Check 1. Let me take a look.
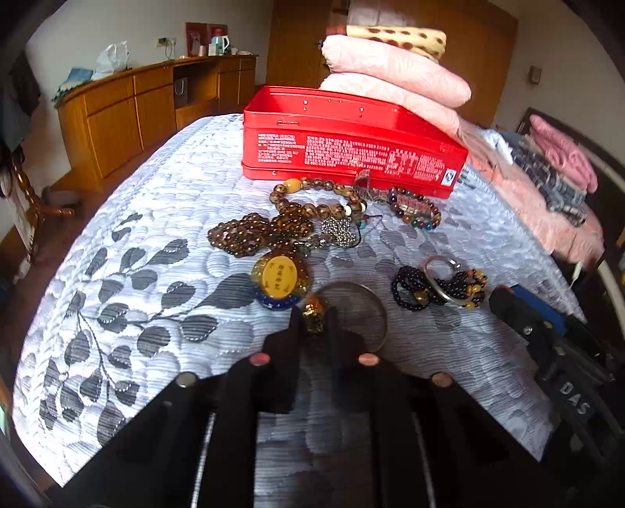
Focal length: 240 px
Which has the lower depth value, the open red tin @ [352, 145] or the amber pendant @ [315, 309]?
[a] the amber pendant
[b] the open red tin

[a]

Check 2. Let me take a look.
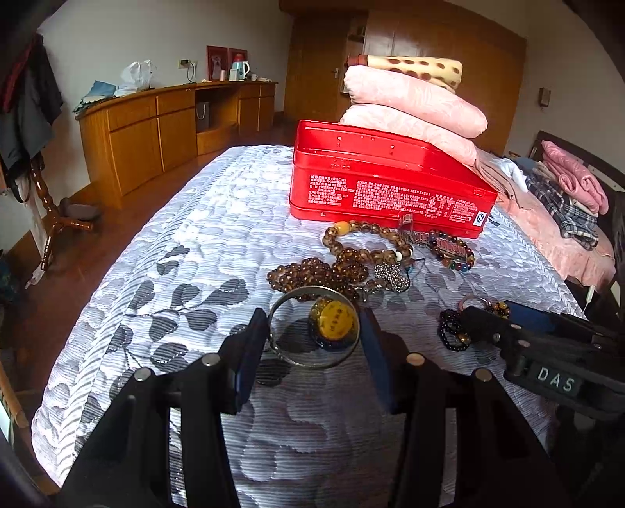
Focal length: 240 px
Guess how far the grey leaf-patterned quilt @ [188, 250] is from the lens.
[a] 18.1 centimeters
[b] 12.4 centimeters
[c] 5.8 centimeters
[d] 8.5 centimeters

[a]

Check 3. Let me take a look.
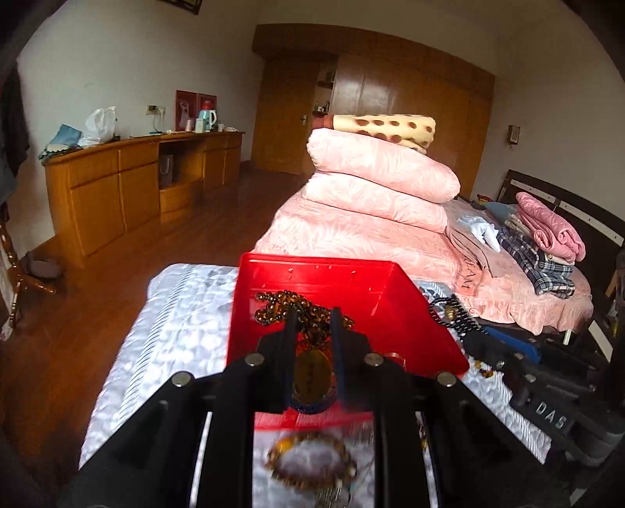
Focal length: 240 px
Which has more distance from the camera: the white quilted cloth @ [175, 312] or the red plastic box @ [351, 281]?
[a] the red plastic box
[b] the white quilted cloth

[a]

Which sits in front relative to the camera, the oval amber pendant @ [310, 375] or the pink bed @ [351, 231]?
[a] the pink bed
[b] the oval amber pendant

[b]

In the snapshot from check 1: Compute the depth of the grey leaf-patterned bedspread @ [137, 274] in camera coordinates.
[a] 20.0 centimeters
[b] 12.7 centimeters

[b]

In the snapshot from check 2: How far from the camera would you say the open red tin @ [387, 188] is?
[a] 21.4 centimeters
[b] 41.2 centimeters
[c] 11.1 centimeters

[a]

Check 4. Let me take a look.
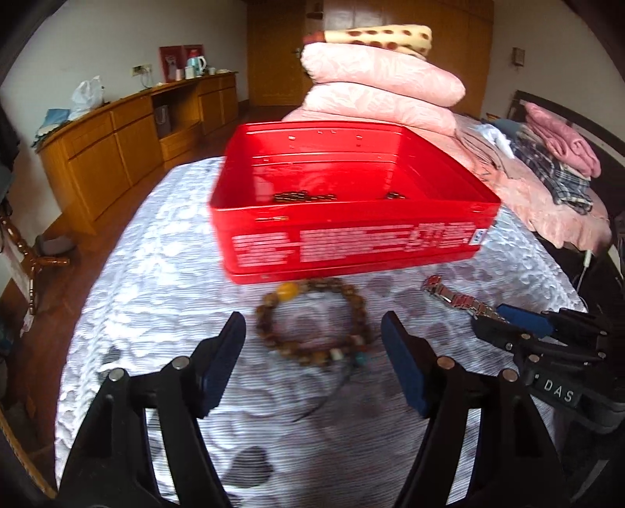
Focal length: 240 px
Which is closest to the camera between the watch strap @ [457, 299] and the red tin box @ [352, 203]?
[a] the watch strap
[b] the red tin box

[b]

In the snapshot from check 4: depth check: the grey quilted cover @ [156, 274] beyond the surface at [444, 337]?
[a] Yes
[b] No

[a]

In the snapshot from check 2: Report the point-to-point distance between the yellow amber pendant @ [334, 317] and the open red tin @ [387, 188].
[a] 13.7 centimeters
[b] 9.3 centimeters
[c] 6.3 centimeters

[a]

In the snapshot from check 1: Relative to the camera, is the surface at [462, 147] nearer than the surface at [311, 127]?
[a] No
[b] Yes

[a]

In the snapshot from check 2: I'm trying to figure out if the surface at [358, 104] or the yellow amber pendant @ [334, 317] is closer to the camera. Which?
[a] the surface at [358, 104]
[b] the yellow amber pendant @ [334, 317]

[b]

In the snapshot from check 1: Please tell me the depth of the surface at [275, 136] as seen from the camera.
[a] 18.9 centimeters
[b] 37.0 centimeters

[a]

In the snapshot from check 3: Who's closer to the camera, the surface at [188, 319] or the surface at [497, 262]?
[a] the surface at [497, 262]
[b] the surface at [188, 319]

[b]

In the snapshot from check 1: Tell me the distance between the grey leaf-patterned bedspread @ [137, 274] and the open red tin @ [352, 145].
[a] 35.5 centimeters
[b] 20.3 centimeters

[b]

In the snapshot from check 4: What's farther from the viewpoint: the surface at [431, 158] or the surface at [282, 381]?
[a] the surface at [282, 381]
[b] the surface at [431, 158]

[b]

